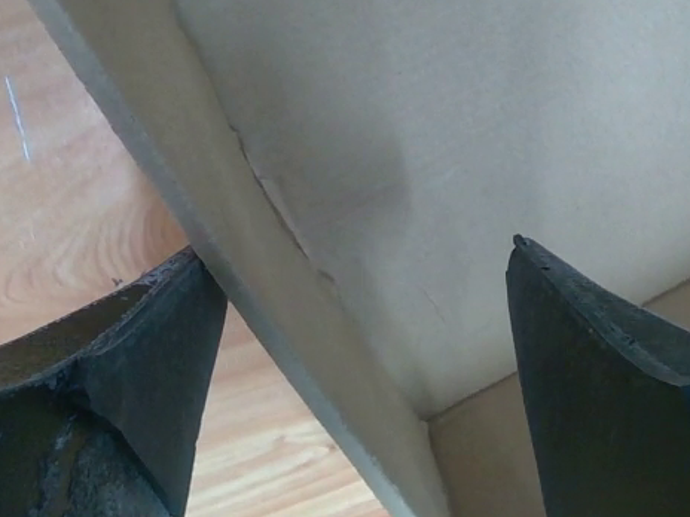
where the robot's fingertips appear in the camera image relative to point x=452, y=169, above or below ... Below.
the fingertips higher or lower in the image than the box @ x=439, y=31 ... Lower.
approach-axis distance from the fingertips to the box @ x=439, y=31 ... 6.4 cm.
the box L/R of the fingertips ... Right.
